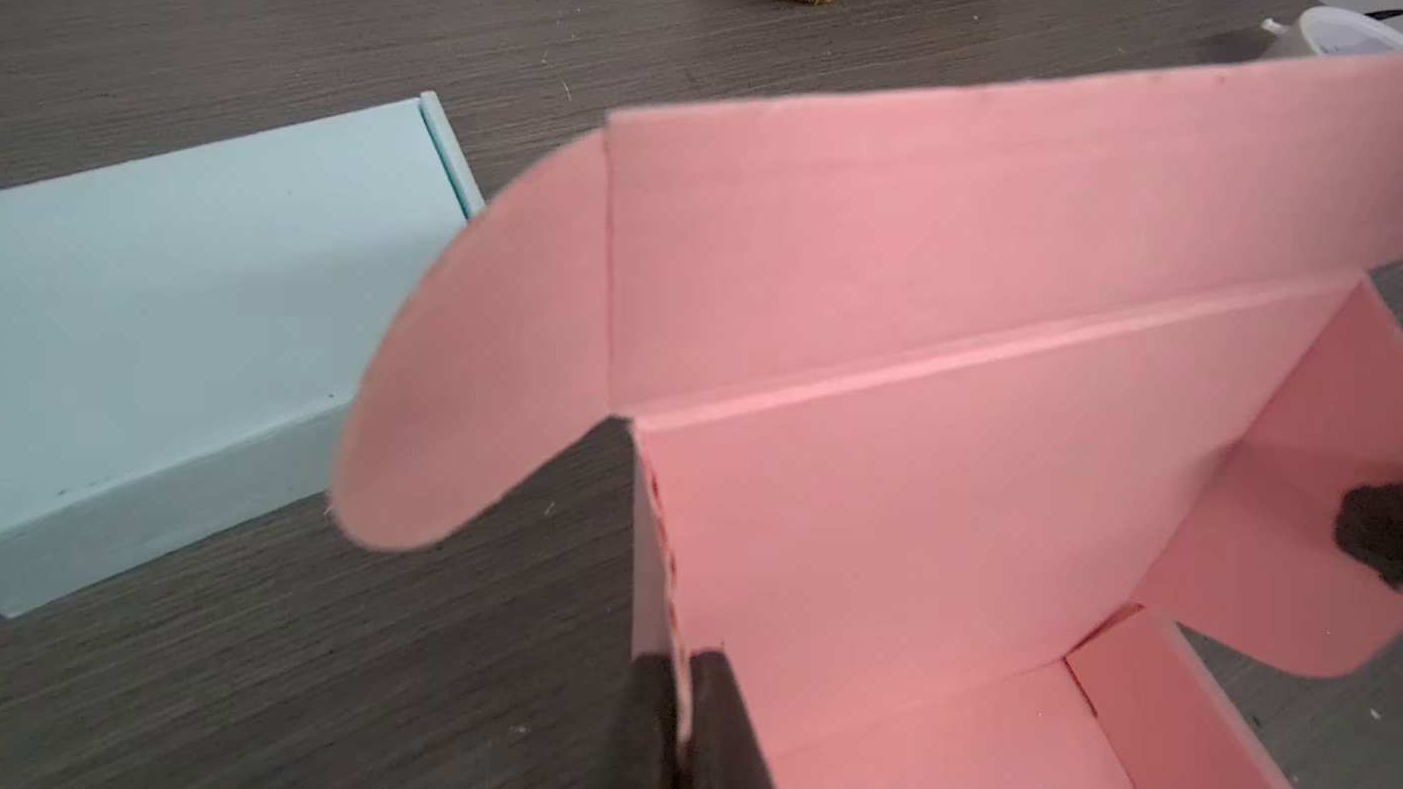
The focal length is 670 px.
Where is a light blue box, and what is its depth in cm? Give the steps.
Location: (129, 326)
Edge pixels: (122, 164), (204, 535)
Size in the image = √((204 - 122)² + (535 - 164)²) = 380 px
True size ≈ 10.9 cm
Distance = focal length × true size / size in the image = 670 × 10.9 / 380 = 19.2 cm
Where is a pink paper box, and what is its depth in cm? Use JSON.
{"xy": [994, 347], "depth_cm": 10.3}
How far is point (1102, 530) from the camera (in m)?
0.155
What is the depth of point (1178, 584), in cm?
17.0
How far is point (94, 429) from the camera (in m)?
0.166
